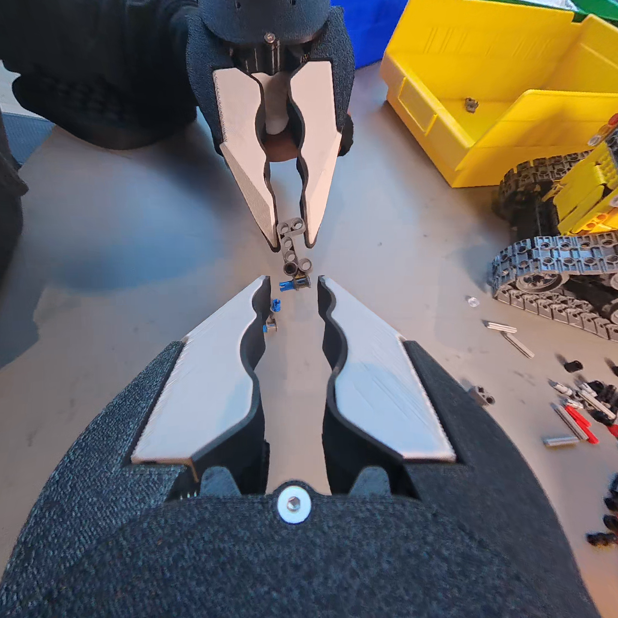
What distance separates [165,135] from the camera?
0.296 meters

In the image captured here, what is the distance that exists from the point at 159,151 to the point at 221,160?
5.9 cm

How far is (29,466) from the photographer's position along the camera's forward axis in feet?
0.489

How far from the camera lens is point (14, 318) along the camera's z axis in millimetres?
185

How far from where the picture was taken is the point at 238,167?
16.6 cm

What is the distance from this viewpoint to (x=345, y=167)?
32.7 cm

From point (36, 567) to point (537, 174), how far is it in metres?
0.390

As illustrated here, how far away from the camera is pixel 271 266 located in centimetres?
24.2

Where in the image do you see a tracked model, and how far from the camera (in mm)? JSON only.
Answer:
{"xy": [592, 261], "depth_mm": 222}

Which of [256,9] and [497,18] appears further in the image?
[497,18]

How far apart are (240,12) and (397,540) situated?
0.769 feet

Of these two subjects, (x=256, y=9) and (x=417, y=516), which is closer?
(x=417, y=516)

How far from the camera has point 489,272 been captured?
282 millimetres

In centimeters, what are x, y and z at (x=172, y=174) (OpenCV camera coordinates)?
(-12.8, -12.5, 27.6)

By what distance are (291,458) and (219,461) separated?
4.78 inches

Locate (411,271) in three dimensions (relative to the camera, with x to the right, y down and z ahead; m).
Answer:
(0.088, -0.033, 0.266)

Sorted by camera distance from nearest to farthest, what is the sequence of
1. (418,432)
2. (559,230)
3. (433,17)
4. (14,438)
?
(418,432) → (14,438) → (559,230) → (433,17)

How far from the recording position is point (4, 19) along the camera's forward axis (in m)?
0.234
